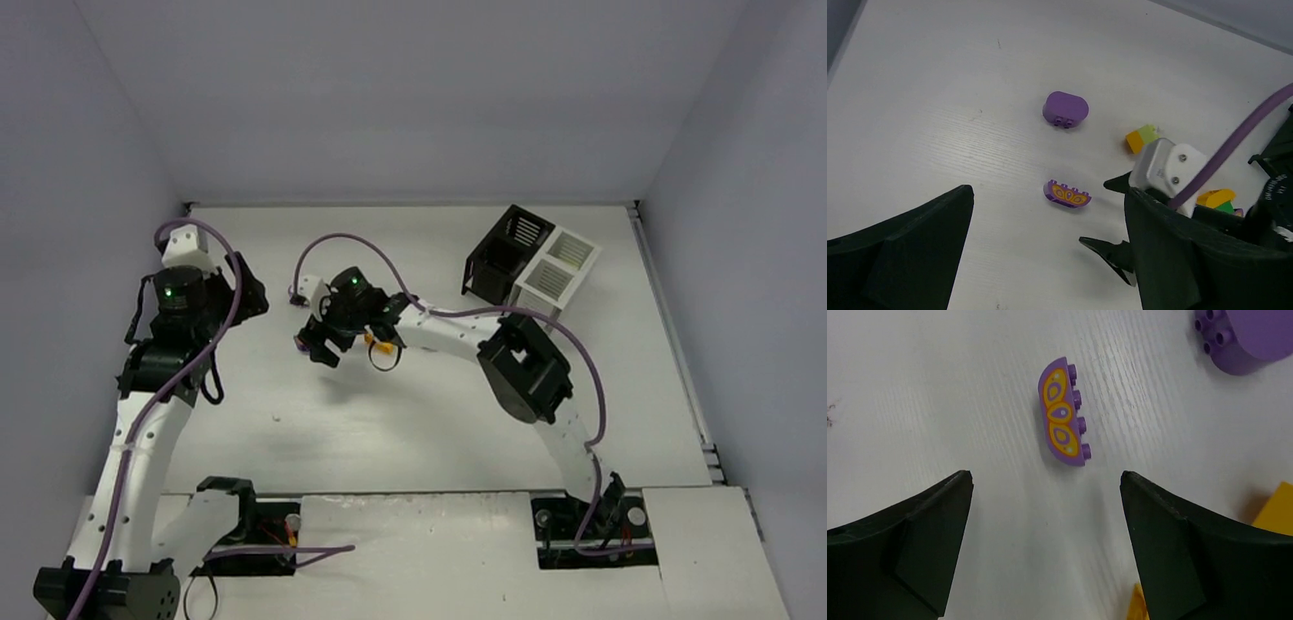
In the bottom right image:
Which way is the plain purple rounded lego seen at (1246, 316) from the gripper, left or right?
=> The plain purple rounded lego seen at (1246, 316)? right.
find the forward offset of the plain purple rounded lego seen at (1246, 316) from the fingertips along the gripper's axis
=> Roughly 7.6cm ahead of the tips.
